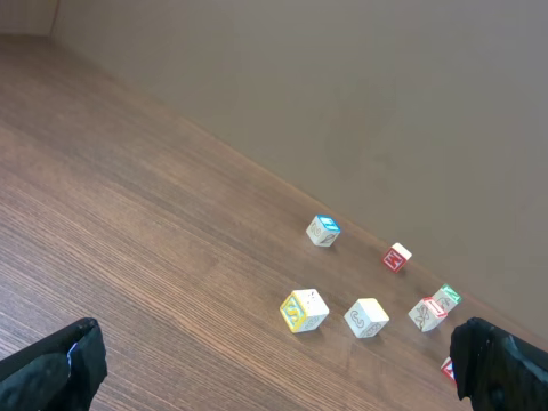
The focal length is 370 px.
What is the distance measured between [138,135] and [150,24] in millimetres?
210

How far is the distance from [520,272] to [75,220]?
64.3cm

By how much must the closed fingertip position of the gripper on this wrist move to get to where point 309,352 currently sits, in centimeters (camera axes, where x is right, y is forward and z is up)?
(3.1, 24.2, -10.0)

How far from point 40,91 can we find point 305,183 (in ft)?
1.294

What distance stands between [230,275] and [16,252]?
176mm

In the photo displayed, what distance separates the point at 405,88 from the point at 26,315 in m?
0.517

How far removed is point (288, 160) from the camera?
620 mm

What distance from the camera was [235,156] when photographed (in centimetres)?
60.9

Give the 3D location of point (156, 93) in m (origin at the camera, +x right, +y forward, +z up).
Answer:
(-0.197, 0.632, 0.190)

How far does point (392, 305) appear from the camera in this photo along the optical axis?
47.5cm

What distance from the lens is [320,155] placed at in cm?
60.3

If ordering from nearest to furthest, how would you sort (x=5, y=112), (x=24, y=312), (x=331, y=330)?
(x=24, y=312) < (x=331, y=330) < (x=5, y=112)

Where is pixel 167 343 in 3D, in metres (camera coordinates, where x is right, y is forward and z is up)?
(-0.078, 0.274, -0.101)

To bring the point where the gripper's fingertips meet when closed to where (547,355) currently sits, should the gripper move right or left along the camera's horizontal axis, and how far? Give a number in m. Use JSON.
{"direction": "right", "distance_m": 0.050}

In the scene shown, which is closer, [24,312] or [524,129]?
[24,312]

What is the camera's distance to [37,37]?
1.997ft

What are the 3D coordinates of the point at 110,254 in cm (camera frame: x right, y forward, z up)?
(-13.8, 31.7, -4.1)

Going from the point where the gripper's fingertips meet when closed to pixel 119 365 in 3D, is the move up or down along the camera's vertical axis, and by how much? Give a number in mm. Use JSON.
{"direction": "down", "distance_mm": 71}

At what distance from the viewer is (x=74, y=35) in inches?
24.76

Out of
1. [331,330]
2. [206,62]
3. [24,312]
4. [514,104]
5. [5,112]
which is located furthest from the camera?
[206,62]

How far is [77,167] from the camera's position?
38.9 centimetres

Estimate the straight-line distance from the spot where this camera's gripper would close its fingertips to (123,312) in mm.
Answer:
220

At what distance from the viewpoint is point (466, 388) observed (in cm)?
9.3

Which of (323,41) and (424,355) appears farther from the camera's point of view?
(323,41)

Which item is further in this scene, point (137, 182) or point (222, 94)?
point (222, 94)

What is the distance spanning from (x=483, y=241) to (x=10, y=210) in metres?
0.624

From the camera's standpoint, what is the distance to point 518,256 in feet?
1.908
